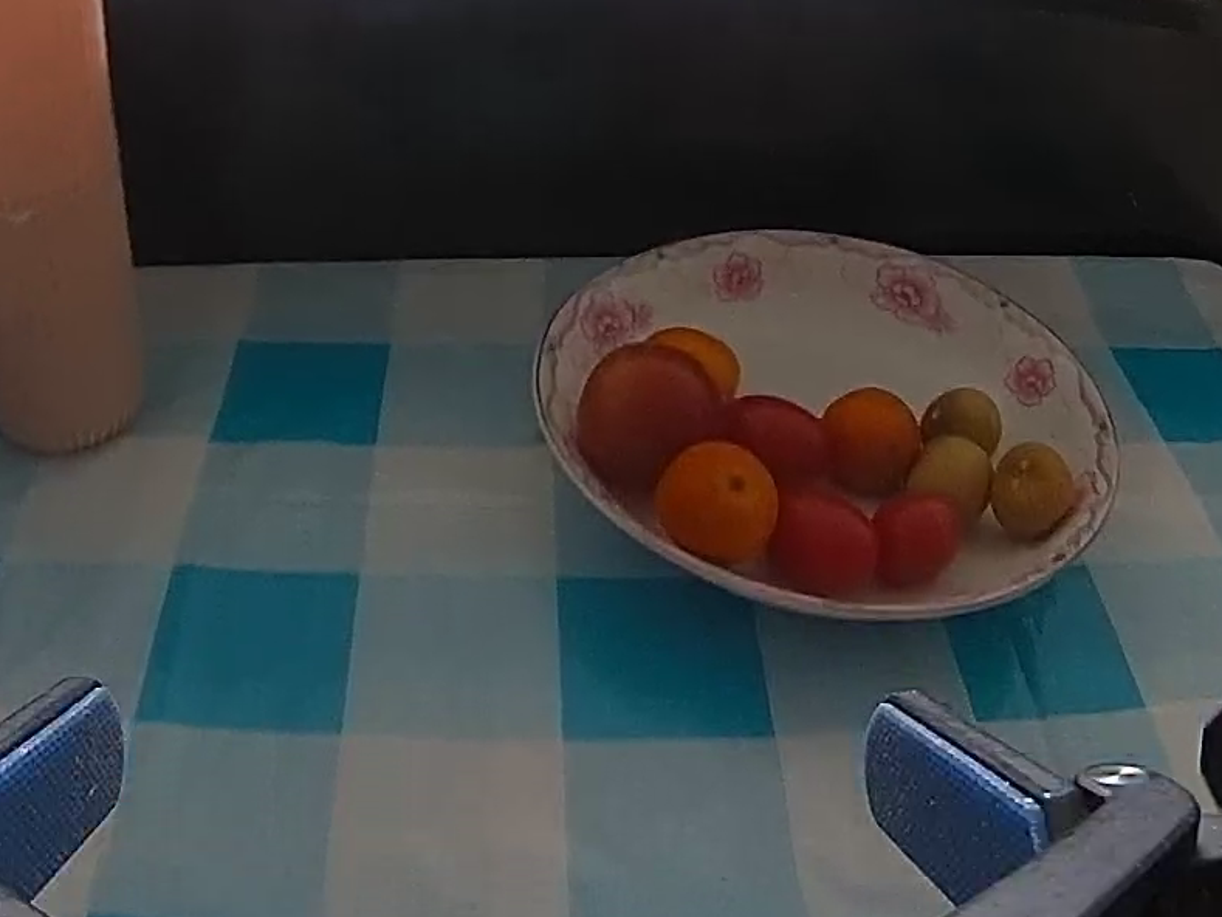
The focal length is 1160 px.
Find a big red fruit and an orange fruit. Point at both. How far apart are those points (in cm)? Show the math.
Big red fruit: pixel (646, 406), depth ≈ 31.5 cm
Orange fruit: pixel (716, 497), depth ≈ 29.5 cm
Difference in the image plane ≈ 2.9 cm
Depth difference = 31.5 − 29.5 = 2.0 cm
Straight-line distance = √(difference in the image plane² + depth difference²) = √(2.9² + 2.0²) = 3.5 cm
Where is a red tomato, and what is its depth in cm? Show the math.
Pixel: (818, 553)
Edges: (774, 528), (877, 555)
Span in the image = √((877 − 774)² + (555 − 528)²) = 106 px
Physical span ≈ 2.9 cm
Depth = focal length × physical span ÷ span in the image = 1160 × 2.9 ÷ 106 = 31.7 cm
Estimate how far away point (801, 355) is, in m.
0.40
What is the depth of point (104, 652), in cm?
30.4
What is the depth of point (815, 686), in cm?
30.0
